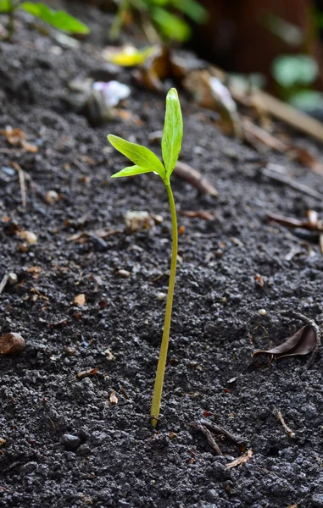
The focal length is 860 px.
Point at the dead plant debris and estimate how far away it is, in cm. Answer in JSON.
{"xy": [217, 432], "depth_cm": 22.7}
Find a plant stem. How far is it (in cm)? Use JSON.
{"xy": [168, 314], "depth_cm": 21.8}
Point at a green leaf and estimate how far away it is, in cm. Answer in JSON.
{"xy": [172, 131], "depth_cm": 21.0}
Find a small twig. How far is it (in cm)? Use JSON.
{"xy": [314, 328], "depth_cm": 25.0}
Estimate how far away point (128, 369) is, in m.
0.24
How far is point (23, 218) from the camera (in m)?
0.29
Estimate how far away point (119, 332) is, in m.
0.25
